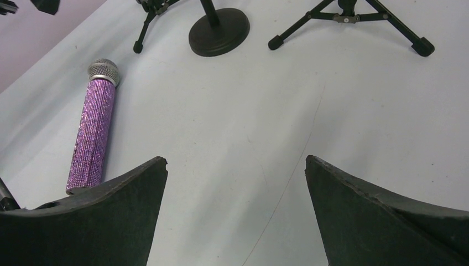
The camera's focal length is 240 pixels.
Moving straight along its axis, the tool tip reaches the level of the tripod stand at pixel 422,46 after 6.7 in.
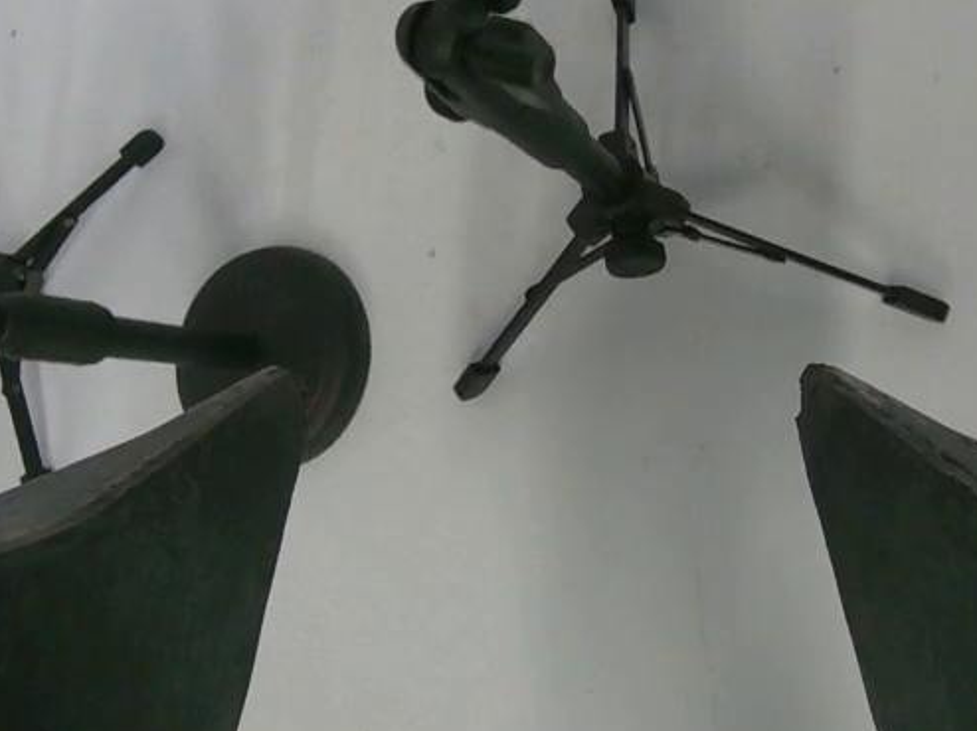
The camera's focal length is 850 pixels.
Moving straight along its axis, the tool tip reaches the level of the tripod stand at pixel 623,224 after 4.9 in.
